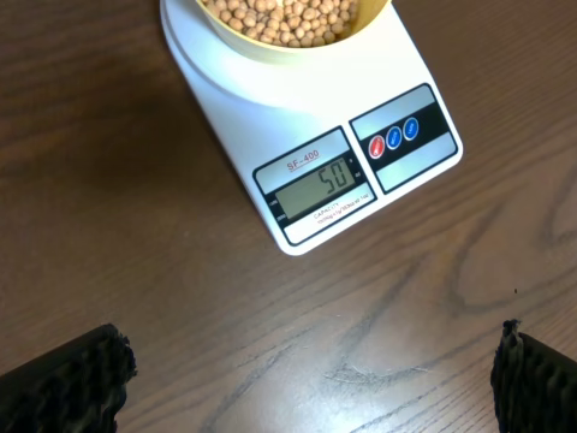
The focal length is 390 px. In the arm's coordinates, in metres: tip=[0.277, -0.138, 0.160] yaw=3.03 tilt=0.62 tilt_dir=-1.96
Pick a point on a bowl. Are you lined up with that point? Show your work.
Bowl: pixel (268, 53)
Going straight down, the gripper lands at: (264, 302)
Error right in the picture: about -0.008 m
Error up in the picture: about 0.131 m
Picture right, in the arm's axes = (cos(yaw), sin(yaw)) = (cos(3.03), sin(3.03)) = (-0.994, 0.111)
Picture up, in the arm's axes = (-sin(yaw), cos(yaw)) = (-0.111, -0.994)
Move = error right * picture right + error up * picture up = -0.008 * (-0.994, 0.111) + 0.131 * (-0.111, -0.994) = (-0.007, -0.131) m
Target = tip + move = (0.277, -0.138) + (-0.007, -0.131) = (0.270, -0.269) m
Distance to move = sqrt((-0.007)^2 + (-0.131)^2) = 0.131 m
Lined up (within 0.02 m)? 0.131 >= 0.02, so no
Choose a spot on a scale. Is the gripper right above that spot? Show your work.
Scale: pixel (334, 130)
Going straight down, the gripper lands at: (264, 302)
Error right in the picture: about 0.040 m
Error up in the picture: about 0.111 m
Picture right, in the arm's axes = (cos(yaw), sin(yaw)) = (cos(3.03), sin(3.03)) = (-0.994, 0.111)
Picture up, in the arm's axes = (-sin(yaw), cos(yaw)) = (-0.111, -0.994)
Move = error right * picture right + error up * picture up = 0.040 * (-0.994, 0.111) + 0.111 * (-0.111, -0.994) = (-0.052, -0.106) m
Target = tip + move = (0.277, -0.138) + (-0.052, -0.106) = (0.225, -0.244) m
Distance to move = sqrt((-0.052)^2 + (-0.106)^2) = 0.118 m
Lined up (within 0.02 m)? 0.118 >= 0.02, so no
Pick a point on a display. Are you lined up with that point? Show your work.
Display: pixel (329, 179)
Going straight down, the gripper lands at: (264, 302)
Error right in the picture: about 0.038 m
Error up in the picture: about 0.079 m
Picture right, in the arm's axes = (cos(yaw), sin(yaw)) = (cos(3.03), sin(3.03)) = (-0.994, 0.111)
Picture up, in the arm's axes = (-sin(yaw), cos(yaw)) = (-0.111, -0.994)
Move = error right * picture right + error up * picture up = 0.038 * (-0.994, 0.111) + 0.079 * (-0.111, -0.994) = (-0.047, -0.074) m
Target = tip + move = (0.277, -0.138) + (-0.047, -0.074) = (0.230, -0.212) m
Distance to move = sqrt((-0.047)^2 + (-0.074)^2) = 0.088 m
Lined up (within 0.02 m)? 0.088 >= 0.02, so no
